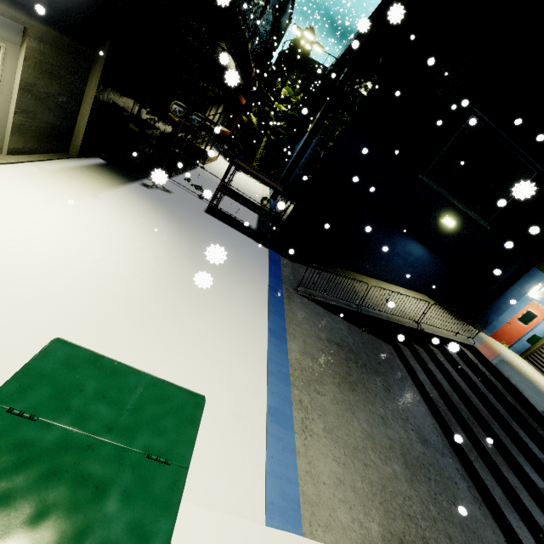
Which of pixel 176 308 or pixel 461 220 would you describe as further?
pixel 461 220

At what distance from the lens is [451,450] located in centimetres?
621

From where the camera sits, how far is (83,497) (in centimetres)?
156

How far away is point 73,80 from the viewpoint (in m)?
6.48

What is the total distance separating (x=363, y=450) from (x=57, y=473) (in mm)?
4620

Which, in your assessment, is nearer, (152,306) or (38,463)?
(38,463)

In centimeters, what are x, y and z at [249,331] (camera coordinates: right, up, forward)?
(-47, -124, 564)

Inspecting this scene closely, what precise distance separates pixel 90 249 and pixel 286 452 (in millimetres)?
4768

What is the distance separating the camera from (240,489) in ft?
10.3

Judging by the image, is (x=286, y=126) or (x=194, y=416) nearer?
(x=194, y=416)

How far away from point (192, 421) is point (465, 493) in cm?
614

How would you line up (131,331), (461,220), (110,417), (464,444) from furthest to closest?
(461,220), (464,444), (131,331), (110,417)

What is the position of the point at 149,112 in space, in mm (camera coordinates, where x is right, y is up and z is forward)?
(-4928, 6395, 10914)

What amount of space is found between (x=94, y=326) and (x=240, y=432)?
2.49 m

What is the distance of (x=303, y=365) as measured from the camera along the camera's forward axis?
5703 mm

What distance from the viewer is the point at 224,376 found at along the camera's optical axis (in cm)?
433

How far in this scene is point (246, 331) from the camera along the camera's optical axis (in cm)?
560

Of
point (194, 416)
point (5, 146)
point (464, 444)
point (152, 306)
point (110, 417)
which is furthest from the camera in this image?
point (464, 444)

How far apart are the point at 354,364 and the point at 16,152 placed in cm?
928

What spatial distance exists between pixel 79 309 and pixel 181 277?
2196 mm

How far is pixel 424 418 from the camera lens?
6695mm

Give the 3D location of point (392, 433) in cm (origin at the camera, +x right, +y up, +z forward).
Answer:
(244, -327, 552)

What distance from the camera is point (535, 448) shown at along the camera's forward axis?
21.1 feet
